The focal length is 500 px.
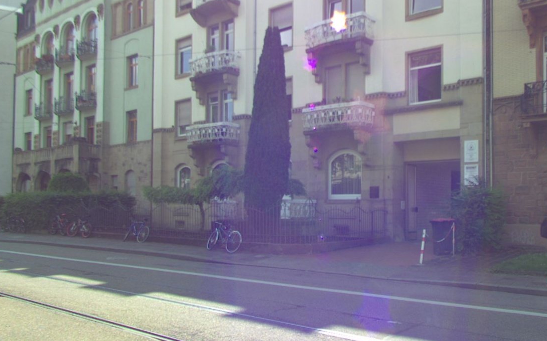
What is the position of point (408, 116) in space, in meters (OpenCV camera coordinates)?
(5.20, -2.02, 18.81)

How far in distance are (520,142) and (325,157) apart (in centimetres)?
796

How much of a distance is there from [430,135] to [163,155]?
54.7 feet

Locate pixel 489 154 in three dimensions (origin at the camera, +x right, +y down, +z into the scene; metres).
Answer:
(7.53, -0.53, 16.79)

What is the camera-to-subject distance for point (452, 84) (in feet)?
58.7

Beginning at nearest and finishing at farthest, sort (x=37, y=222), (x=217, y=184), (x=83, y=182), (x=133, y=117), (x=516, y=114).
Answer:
(x=516, y=114), (x=217, y=184), (x=37, y=222), (x=83, y=182), (x=133, y=117)

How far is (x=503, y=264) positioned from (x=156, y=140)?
22.6 metres

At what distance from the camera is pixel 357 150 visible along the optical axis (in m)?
20.2

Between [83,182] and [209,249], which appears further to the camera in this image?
[83,182]

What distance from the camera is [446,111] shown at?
700 inches

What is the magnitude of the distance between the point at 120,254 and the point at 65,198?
35.1 feet

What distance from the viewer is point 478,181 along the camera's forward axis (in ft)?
53.5

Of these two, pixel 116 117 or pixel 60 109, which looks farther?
pixel 60 109

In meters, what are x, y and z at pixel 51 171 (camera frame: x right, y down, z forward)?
(-14.70, 0.09, 34.43)

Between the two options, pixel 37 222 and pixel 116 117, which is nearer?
pixel 37 222

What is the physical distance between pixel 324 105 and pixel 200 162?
894 cm

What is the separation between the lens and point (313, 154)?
69.0ft

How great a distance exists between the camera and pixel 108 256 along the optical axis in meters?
16.4

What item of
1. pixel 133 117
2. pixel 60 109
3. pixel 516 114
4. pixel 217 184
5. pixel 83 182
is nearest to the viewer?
pixel 516 114

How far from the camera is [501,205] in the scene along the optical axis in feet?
51.2

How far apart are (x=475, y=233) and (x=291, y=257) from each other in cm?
547

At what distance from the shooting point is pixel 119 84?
33.1m

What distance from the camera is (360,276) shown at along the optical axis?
37.2 ft
